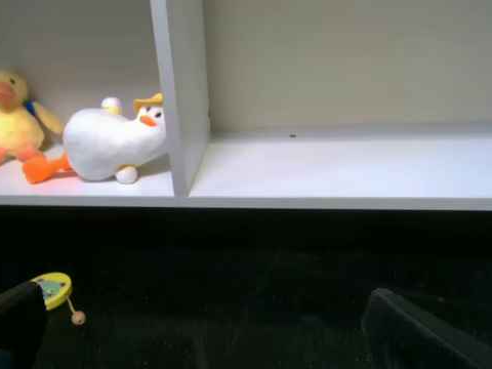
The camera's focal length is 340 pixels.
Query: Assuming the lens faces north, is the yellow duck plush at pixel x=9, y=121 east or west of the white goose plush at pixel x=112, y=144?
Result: west
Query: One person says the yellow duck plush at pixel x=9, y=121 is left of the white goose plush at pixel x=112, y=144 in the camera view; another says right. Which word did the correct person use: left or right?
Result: left
